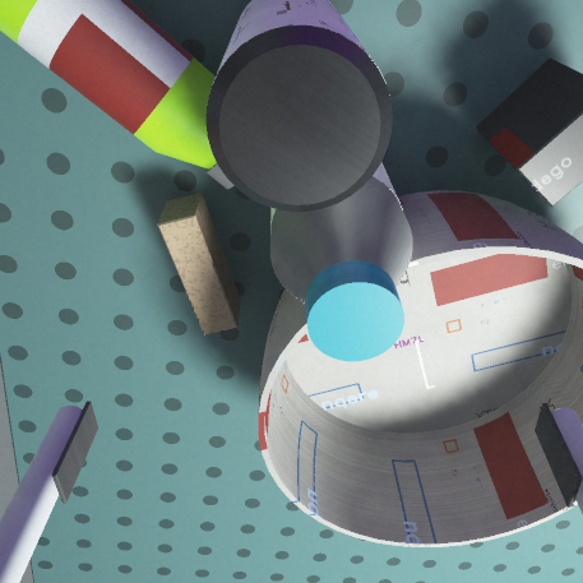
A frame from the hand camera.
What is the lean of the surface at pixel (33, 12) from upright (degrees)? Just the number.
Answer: 88
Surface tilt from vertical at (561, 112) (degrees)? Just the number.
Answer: 0
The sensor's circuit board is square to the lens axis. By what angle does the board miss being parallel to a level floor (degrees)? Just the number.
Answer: 33
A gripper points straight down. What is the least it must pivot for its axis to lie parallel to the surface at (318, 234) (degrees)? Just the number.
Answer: 25
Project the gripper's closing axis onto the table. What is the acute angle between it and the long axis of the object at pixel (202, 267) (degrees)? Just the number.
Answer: 77
